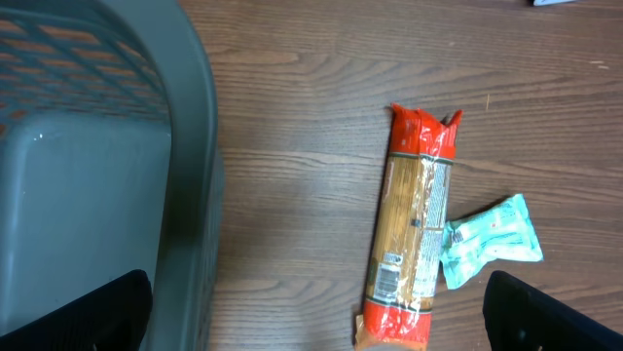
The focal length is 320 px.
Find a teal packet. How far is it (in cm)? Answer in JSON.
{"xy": [494, 235], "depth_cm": 38.7}
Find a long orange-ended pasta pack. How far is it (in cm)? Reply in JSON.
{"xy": [394, 321], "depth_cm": 37.7}
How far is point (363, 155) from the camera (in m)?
0.403
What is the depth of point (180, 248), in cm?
13.2
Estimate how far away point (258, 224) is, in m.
0.394
